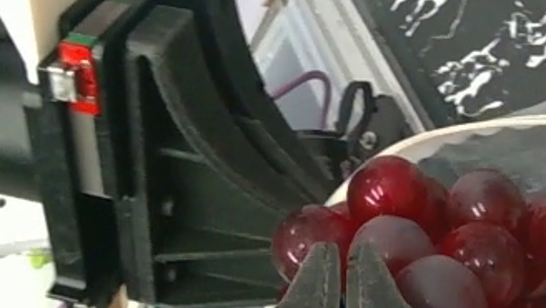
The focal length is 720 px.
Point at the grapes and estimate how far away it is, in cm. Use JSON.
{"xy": [515, 255], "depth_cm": 16.1}
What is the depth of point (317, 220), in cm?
17.5
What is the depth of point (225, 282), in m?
0.239
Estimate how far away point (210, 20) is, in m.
0.204
